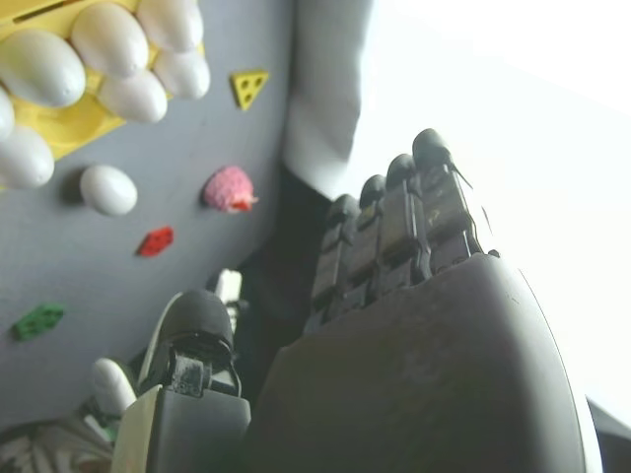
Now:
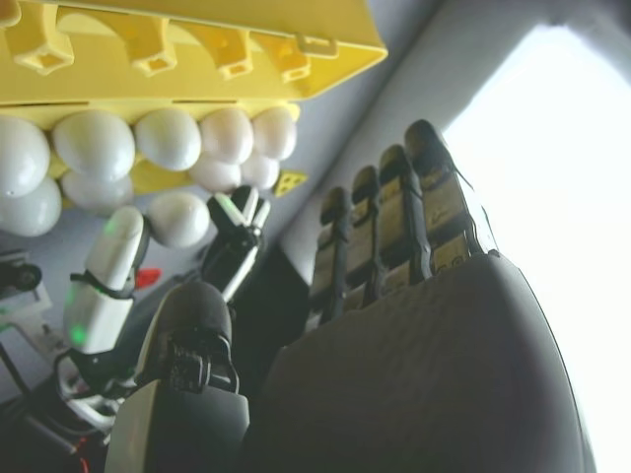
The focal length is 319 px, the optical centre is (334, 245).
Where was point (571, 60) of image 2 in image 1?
out of view
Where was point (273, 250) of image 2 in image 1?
[280, 173]
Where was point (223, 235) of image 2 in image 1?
moved
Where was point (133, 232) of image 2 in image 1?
moved
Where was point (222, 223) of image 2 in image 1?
moved
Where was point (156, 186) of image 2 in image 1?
[84, 137]
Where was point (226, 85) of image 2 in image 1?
out of view
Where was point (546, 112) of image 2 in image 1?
out of view
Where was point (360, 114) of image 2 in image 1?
out of view
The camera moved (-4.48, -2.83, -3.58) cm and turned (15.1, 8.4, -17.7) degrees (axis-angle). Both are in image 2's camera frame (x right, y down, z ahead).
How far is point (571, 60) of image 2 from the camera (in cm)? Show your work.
In image 1: out of view, so can't triangulate
Depth ~ 25.3 cm
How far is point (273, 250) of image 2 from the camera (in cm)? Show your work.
In image 1: (280, 173)
Lens distortion: small
Corrected for the turn = (280, 173) rotated by (-15.1, -8.4, 17.7) degrees = (245, 236)
Disparity in x = 245 - 273 = -28 px
Pixels from centre = 245 - 334 = -89 px
Depth = (focal length * move right - pixels from centre * move ahead) / disparity = (319 * (-4.48) - (-89) * (-3.58)) / (-28) = (-1429.12 - 318.62) / (-28) = -1747.74 / (-28) = 62.4 cm
